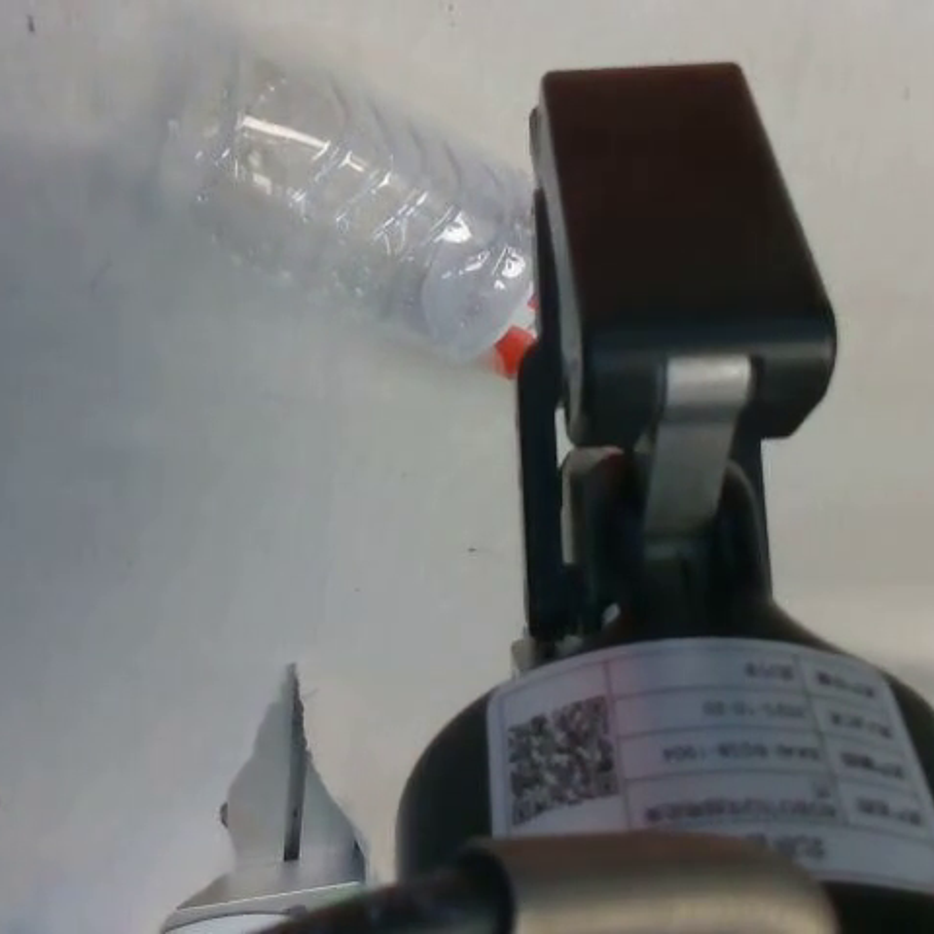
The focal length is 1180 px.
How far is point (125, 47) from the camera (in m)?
0.360
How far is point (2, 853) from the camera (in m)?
0.594
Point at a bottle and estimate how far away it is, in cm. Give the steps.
Pixel: (316, 183)
Endpoints: (324, 289), (404, 116)
Size in pixels = √((404 - 324)² + (289 - 116)²) = 191 px
Real size ≈ 5.8 cm
Depth = focal length · real size / size in pixels = 1180 · 5.8 / 191 = 35.8 cm
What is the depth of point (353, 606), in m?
0.540
